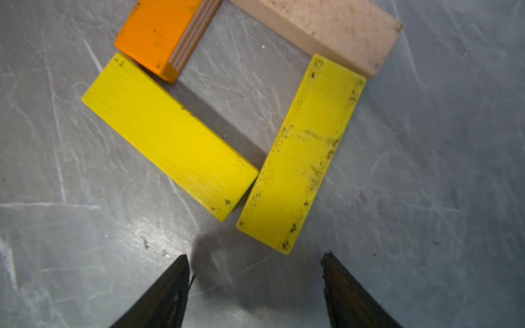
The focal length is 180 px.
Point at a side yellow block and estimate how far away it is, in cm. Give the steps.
Position in the image: (302, 153)
Opposite edges: (261, 242), (341, 66)
Span in the image = sqrt((341 - 261)**2 + (242 - 66)**2) = 193 px
Actual span ~ 8.8 cm
Depth = focal length * actual span / span in the image = 180 * 8.8 / 193 = 8.2 cm
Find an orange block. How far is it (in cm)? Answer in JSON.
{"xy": [159, 36], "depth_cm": 9.1}
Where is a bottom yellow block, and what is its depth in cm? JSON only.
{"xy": [167, 136], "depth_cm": 8.9}
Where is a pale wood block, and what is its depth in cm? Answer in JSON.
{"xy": [326, 31], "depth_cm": 9.0}
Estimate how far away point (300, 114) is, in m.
0.090
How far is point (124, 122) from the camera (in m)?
0.089
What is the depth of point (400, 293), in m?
0.101
